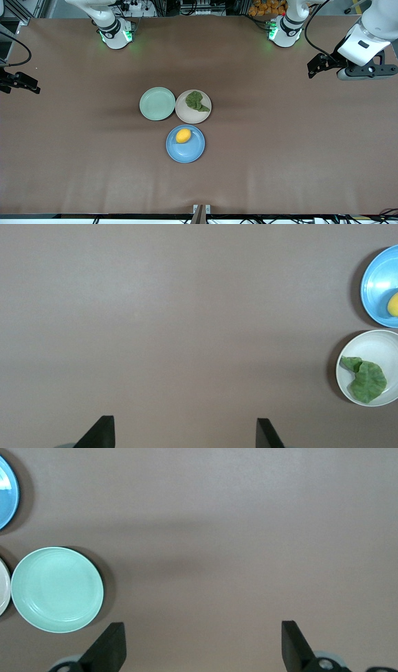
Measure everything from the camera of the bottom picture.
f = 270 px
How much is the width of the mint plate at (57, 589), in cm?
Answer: 19.6
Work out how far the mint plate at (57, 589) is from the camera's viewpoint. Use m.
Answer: 0.596
